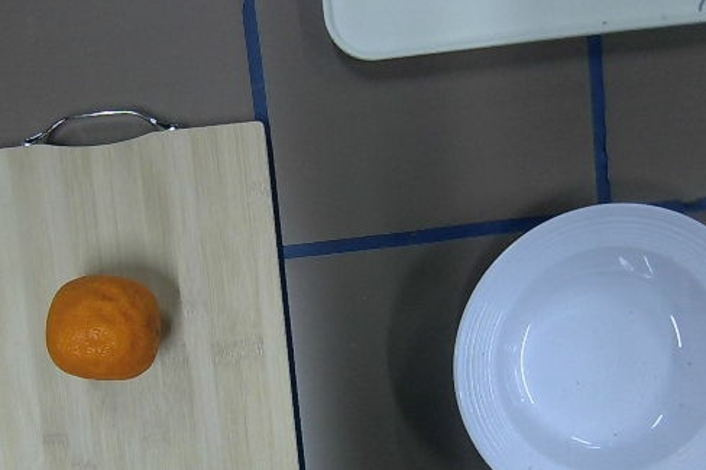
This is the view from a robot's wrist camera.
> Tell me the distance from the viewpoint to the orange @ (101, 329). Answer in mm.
429
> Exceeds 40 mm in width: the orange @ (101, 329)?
yep
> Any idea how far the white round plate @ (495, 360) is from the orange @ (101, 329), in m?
0.270
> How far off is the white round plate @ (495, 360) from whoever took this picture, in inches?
18.6
